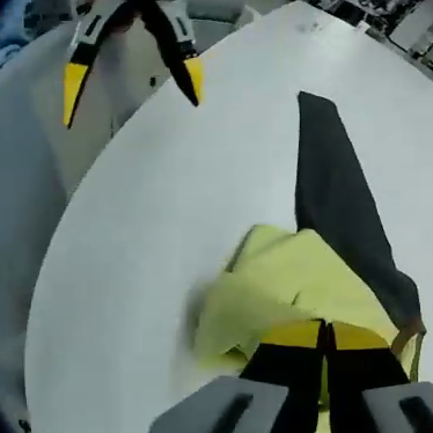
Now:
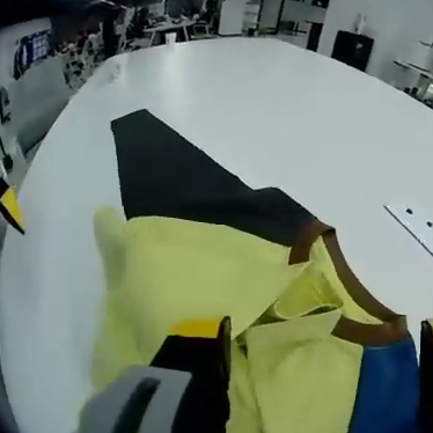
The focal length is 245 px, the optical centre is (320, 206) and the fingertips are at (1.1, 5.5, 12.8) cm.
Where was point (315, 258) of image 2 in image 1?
[407, 349]
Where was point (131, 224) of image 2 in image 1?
[303, 237]
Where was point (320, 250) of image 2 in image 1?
[412, 344]
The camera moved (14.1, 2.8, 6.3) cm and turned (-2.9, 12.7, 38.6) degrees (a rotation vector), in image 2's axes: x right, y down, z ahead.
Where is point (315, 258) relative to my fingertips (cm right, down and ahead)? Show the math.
In image 1: (407, 349)
Lens distortion: too large to triangulate
Estimated depth ≈ 22.4 cm
Right of the camera ≈ -0.5 cm
Down from the camera ≈ 4.9 cm
Offset = (right, down, depth) - fingertips = (-0.5, 4.9, 22.4) - (1.1, 5.5, 12.8) = (-1.6, -0.6, 9.6) cm
Is that point where the fingertips would close? no
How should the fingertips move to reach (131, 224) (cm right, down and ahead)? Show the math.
In image 1: (303, 237)
Lens distortion: too large to triangulate
Estimated depth ≈ 19.3 cm
Right of the camera ≈ -19.2 cm
Down from the camera ≈ 1.8 cm
Offset = (right, down, depth) - fingertips = (-19.2, 1.8, 19.3) - (1.1, 5.5, 12.8) = (-20.3, -3.7, 6.5) cm
Is that point where the fingertips would close? no
